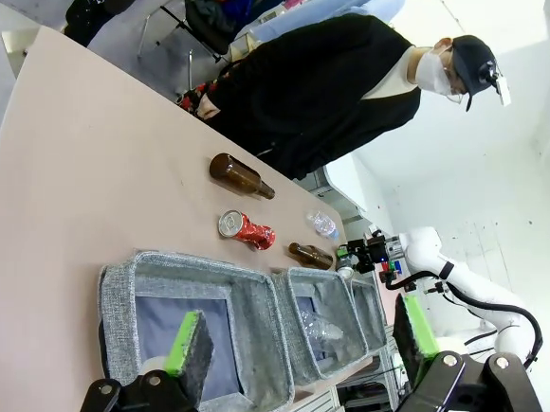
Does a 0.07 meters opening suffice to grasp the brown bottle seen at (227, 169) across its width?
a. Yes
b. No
a.
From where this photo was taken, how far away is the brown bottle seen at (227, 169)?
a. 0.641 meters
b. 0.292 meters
a.
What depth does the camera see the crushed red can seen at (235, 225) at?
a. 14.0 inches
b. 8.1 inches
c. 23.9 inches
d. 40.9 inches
c.
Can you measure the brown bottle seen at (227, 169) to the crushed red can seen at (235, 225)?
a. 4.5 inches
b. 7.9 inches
a.
